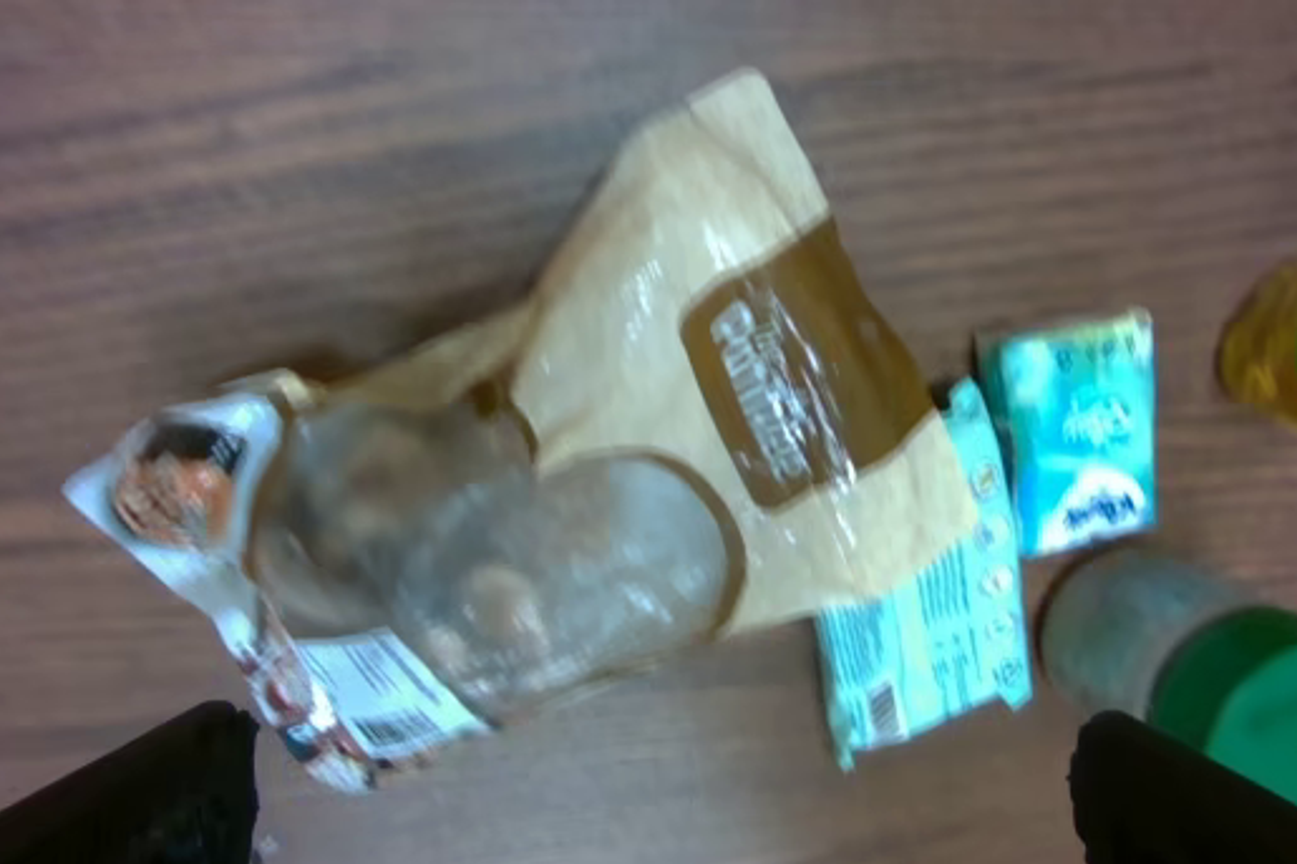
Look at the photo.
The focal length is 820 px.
Query: Which half of the picture (right or left) would you mask so that the teal packet @ (1069,376) disappears? Format: JSON
Result: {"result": "right"}
Query: If a marble started at the jar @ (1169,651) and rolled straight toward the left edge of the photo, would it cross the photo's centre line? Format: JSON
Result: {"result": "yes"}
Query: If you covered the left half of this photo with your hand, would most of the teal packet @ (1069,376) still be visible? Format: JSON
Result: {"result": "yes"}
Query: From which side should air be blown at the jar to move it away from the photo's middle, right or left? Format: JSON
Result: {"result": "left"}
